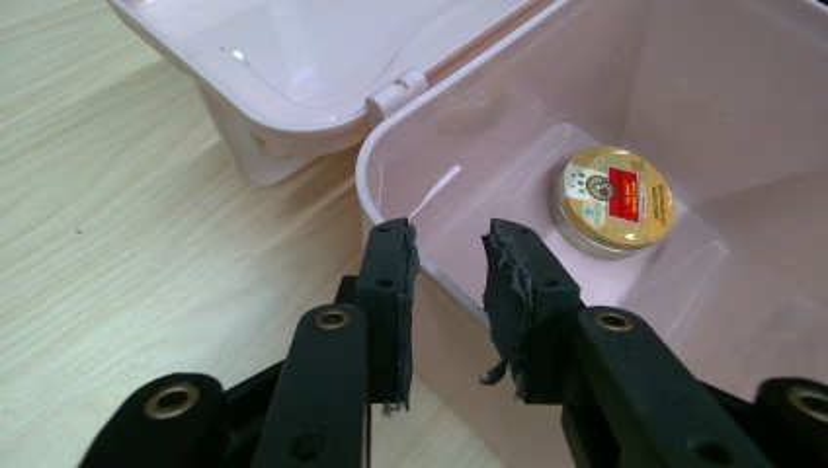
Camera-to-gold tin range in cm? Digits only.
24.7
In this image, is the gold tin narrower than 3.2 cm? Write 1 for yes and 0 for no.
0
